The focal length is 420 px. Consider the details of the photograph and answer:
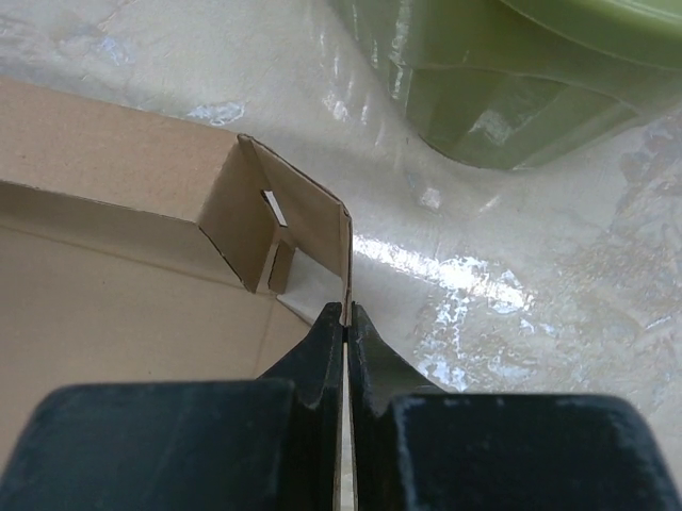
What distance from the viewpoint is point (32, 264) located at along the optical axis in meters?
0.236

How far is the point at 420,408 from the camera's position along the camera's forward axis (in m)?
0.032

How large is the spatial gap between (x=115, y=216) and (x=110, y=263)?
28mm

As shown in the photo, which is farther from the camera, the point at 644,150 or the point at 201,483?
the point at 644,150

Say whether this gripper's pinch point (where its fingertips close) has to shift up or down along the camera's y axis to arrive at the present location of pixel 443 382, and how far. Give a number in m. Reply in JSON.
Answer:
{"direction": "down", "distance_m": 0.049}

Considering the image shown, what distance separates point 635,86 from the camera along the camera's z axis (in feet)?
0.341

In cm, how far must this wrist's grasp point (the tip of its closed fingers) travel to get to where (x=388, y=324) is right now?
9.0

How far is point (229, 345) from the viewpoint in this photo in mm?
232

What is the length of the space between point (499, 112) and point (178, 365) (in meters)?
0.202

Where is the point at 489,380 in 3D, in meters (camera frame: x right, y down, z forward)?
(0.078, 0.066, 0.232)

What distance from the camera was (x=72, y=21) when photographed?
0.249m

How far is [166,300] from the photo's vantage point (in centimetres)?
23.4

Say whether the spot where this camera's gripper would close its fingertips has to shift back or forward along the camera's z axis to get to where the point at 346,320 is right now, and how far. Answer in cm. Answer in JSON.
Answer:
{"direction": "back", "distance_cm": 2.5}

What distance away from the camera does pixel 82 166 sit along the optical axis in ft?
0.388

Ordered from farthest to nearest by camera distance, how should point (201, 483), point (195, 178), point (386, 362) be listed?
point (195, 178) > point (386, 362) > point (201, 483)

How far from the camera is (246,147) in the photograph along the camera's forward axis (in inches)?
5.13

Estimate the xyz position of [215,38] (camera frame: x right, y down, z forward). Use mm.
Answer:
(-79, -133, 246)

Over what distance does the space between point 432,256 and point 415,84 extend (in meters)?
0.097

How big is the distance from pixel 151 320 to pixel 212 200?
0.466ft

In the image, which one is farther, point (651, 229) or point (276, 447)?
point (651, 229)

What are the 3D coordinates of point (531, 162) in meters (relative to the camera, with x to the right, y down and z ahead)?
(0.084, -0.046, 0.193)

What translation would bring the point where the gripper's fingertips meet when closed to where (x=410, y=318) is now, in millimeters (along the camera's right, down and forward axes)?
(36, 14, 85)

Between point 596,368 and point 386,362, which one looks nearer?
point 386,362

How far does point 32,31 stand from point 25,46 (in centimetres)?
1.0

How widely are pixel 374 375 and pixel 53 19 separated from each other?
11.75 inches

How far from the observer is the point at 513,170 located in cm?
23.8

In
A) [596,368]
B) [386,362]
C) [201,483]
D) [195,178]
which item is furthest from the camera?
[596,368]
